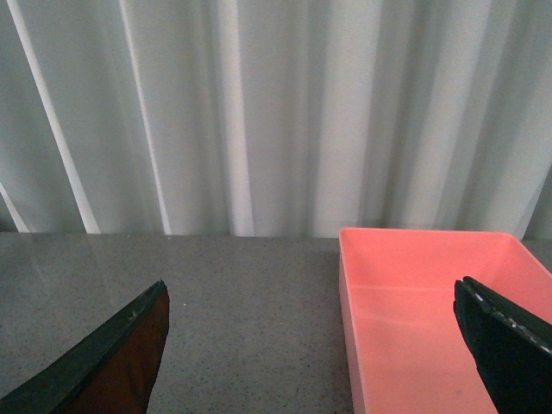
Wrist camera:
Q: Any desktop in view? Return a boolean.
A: true
